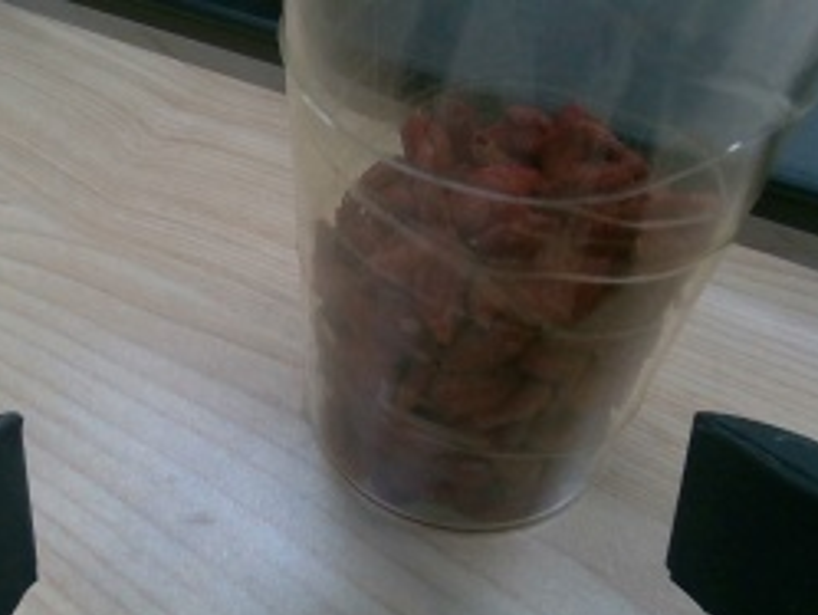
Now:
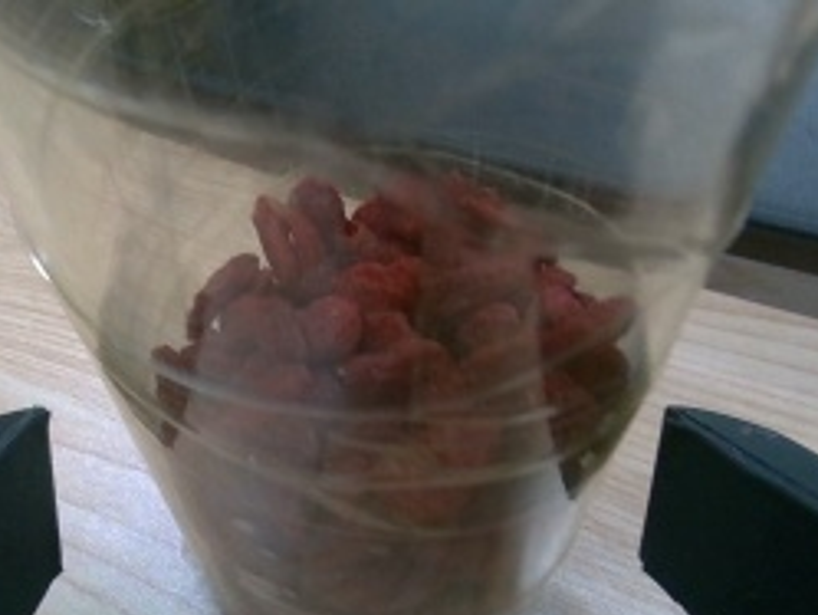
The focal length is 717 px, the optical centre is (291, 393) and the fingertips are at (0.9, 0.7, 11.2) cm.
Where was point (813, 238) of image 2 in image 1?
out of view
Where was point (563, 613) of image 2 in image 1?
[618, 488]
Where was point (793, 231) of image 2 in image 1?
out of view
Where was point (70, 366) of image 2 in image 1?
[196, 265]
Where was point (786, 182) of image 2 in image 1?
out of view
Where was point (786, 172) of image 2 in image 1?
out of view
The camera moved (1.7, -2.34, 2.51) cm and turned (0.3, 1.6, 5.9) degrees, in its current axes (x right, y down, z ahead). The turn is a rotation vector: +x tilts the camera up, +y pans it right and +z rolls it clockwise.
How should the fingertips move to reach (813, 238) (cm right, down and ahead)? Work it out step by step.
Same point in image 1: out of view, so can't triangulate
Estimated depth ≈ 14.3 cm
Right of the camera = (x - centre x) · depth / focal length = (813 - 291) · 14.3 / 717 = 10.4 cm
Down from the camera = (y - centre y) · depth / focal length = (238 - 393) · 14.3 / 717 = -3.1 cm
Offset = (right, down, depth) - fingertips = (10.4, -3.1, 14.3) - (0.9, 0.7, 11.2) = (9.5, -3.8, 3.1) cm
Between the fingers? no
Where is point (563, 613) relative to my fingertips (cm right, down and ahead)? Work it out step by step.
Same point in image 1: (618, 488)
Lens distortion: small
Without the rotation = (618, 488) rotated by (-0.3, -1.6, -5.9) degrees = (602, 458)
Parallax in y = 458 - 613 = -155 px
Pixels from centre = 458 - 393 = 65 px
Depth = (focal length · move down - pixels from centre · move ahead) / parallax = (717 · (-2.34) - 65 · 2.51) / (-155) = (-1677.78 - 163.15) / (-155) = -1840.93 / (-155) = 11.9 cm
Right of the camera = (x - centre x) · depth / focal length = (563 - 291) · 11.9 / 717 = 4.5 cm
Down from the camera = (y - centre y) · depth / focal length = (613 - 393) · 11.9 / 717 = 3.7 cm
Offset = (right, down, depth) - fingertips = (4.5, 3.7, 11.9) - (0.9, 0.7, 11.2) = (3.6, 3.0, 0.7) cm
Between the fingers? no
